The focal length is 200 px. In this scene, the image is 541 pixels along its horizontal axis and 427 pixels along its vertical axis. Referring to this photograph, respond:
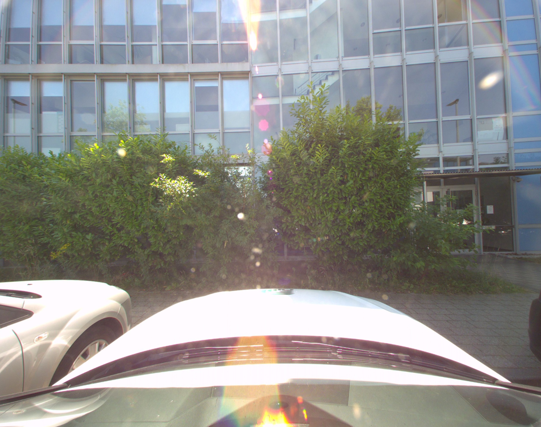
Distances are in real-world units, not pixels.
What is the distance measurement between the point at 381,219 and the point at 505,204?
290 inches

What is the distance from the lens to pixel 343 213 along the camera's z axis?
382 centimetres

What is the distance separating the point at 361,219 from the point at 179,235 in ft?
12.1

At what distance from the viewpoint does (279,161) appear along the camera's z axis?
424 centimetres

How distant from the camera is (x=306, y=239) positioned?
4210mm

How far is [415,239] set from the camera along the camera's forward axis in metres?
4.43

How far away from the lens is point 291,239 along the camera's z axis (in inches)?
171

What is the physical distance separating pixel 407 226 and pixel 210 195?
4.28m

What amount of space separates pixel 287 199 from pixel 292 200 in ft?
0.44

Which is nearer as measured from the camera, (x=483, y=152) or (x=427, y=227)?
(x=427, y=227)

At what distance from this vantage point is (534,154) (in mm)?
7463

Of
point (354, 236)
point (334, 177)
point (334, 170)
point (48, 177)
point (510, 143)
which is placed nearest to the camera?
point (334, 177)

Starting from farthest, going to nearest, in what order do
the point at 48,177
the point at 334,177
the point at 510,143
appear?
the point at 510,143
the point at 48,177
the point at 334,177

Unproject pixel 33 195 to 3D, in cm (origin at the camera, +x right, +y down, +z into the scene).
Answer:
(-540, -38, 453)

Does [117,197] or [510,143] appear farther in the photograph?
[510,143]

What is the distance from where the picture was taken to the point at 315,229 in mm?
4036

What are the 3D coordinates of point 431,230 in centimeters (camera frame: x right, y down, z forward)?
(298, 35, 384)

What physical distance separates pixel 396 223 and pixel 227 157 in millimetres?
3742

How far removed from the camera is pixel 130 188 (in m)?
4.04

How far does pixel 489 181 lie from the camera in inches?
326

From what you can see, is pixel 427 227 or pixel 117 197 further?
pixel 427 227

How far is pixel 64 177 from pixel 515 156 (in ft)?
45.4

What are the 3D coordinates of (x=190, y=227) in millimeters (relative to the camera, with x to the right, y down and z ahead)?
(-1883, 350, 4561)
